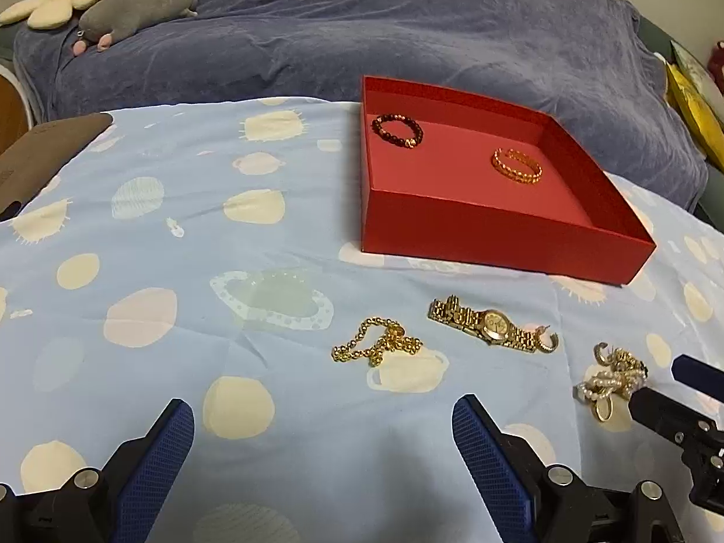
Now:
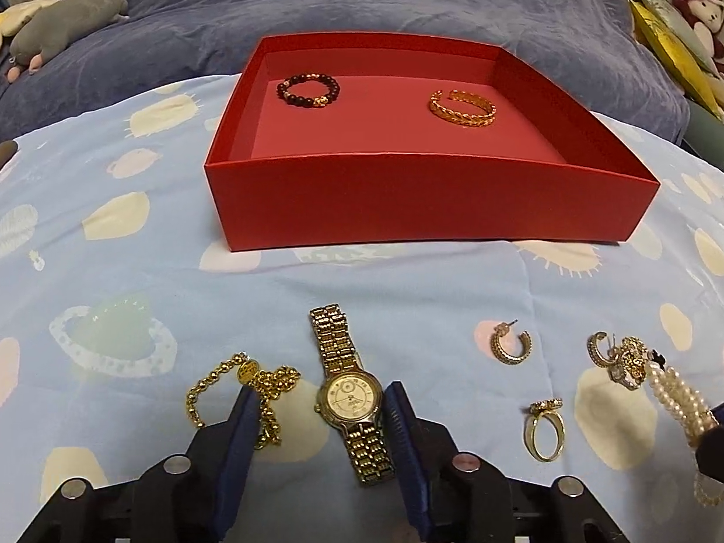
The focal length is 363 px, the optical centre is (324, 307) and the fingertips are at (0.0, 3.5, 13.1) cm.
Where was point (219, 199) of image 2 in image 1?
[371, 214]
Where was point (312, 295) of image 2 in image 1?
[429, 290]
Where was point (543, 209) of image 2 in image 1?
[571, 256]
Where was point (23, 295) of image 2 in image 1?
[165, 254]
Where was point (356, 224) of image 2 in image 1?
[446, 247]
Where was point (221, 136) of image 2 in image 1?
[368, 167]
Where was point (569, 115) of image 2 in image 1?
[595, 181]
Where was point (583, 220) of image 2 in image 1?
[597, 267]
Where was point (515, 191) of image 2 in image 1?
[556, 242]
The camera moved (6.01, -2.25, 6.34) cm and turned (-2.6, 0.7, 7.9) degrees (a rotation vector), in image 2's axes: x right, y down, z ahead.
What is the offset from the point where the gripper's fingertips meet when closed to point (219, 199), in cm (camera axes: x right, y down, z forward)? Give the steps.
In image 1: (371, 214)
Lens distortion: small
Without the rotation = (371, 214) rotated by (2.6, -0.7, -7.9) degrees = (353, 191)
Shift in x = 353 - 219 = 134 px
Pixels from centre = 353 - 324 = 29 px
Depth = (focal length * move right - pixels from centre * move ahead) / shift = (363 * 6.01 - 29 * 6.34) / 134 = (2181.63 - 183.86) / 134 = 1997.77 / 134 = 14.9 cm
Right of the camera ~ -4.6 cm
Down from the camera ~ -4.7 cm
From the fingertips = (right, down, depth) - fingertips = (-4.6, -4.7, 14.9) - (0.0, 3.5, 13.1) = (-4.6, -8.2, 1.8) cm
Between the fingers? no
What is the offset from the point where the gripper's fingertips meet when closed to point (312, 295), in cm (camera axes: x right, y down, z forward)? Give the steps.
In image 1: (429, 290)
Lens distortion: small
Without the rotation = (429, 290) rotated by (2.6, -0.7, -7.9) degrees = (420, 260)
Shift in x = 420 - 312 = 108 px
Pixels from centre = 420 - 324 = 96 px
Depth = (focal length * move right - pixels from centre * move ahead) / shift = (363 * 6.01 - 96 * 6.34) / 108 = (2181.63 - 608.64) / 108 = 1572.99 / 108 = 14.6 cm
Right of the camera = (x - centre x) * depth / focal length = (312 - 324) * 14.6 / 363 = -0.5 cm
Down from the camera = (y - centre y) * depth / focal length = (295 - 307) * 14.6 / 363 = -0.5 cm
From the fingertips = (right, down, depth) - fingertips = (-0.5, -0.5, 14.6) - (0.0, 3.5, 13.1) = (-0.5, -4.0, 1.5) cm
Between the fingers? no
